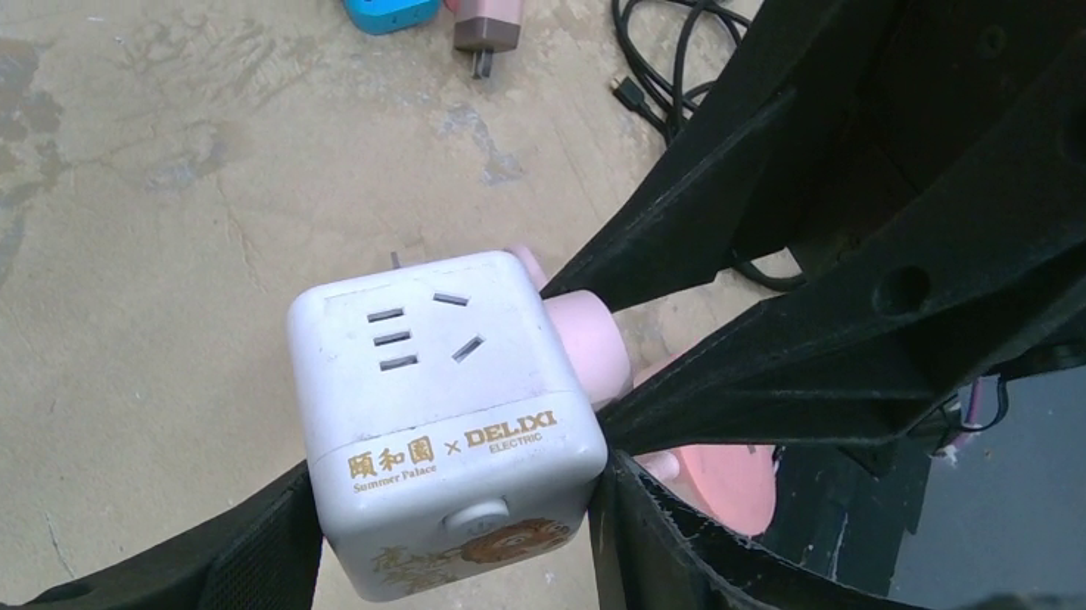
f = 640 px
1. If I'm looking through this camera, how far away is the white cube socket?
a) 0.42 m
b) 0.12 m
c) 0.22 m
b
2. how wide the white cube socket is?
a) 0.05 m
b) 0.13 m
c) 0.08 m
a
